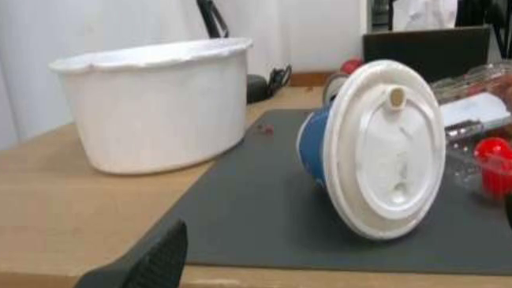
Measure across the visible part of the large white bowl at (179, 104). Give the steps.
Physical size ≈ 17.9 cm
Edges: (75, 119), (245, 96)
Size in pixels = sqrt((245 - 75)^2 + (119 - 96)^2) = 172 px
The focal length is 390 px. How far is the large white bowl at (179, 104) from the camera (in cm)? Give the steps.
Depth = focal length * physical size / size in pixels = 390 * 17.9 / 172 = 40.6 cm
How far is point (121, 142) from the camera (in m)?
0.390
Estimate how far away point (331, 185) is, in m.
0.243
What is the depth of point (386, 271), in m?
0.235
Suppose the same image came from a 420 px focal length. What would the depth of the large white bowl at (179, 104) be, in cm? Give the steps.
Depth = focal length * physical size / size in pixels = 420 * 17.9 / 172 = 43.7 cm
